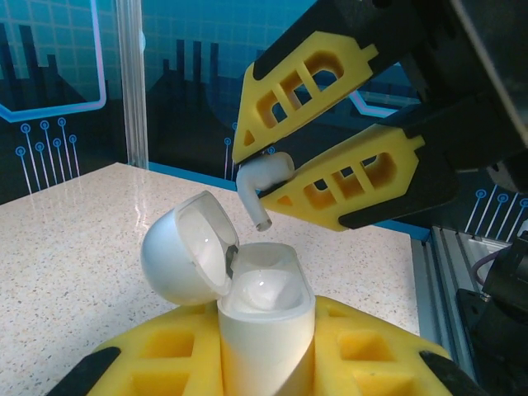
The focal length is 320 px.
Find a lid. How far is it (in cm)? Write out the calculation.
Position in the image: (190, 249)
Endpoints: (170, 212), (213, 299)
Span in pixels = √((213 - 170)² + (299 - 212)²) = 97 px
Physical span ≈ 2.0 cm
Distance from the camera = focal length × physical span / span in pixels = 320 × 2.0 / 97 = 6.6 cm
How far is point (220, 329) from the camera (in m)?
0.07
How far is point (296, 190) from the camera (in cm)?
11.7
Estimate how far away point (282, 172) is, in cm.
12.0
